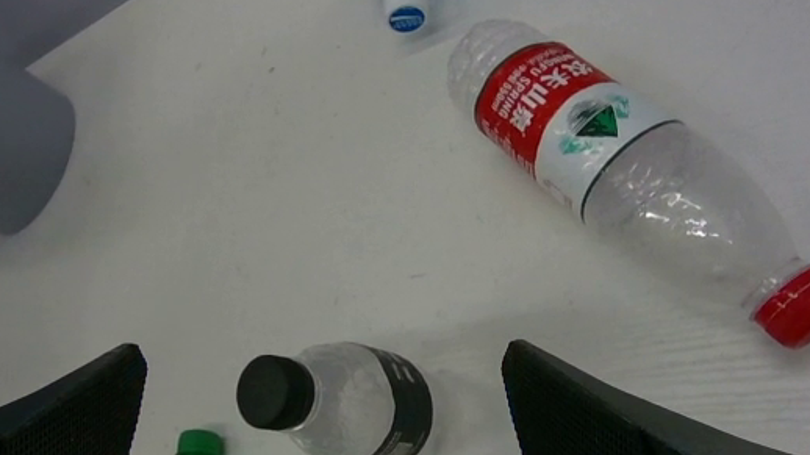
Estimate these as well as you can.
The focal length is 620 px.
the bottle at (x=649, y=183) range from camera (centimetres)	27.1
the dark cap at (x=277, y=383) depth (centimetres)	26.0
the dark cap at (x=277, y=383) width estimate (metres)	0.033
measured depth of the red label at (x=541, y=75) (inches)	12.3
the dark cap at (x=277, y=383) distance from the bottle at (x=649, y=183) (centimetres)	18.5
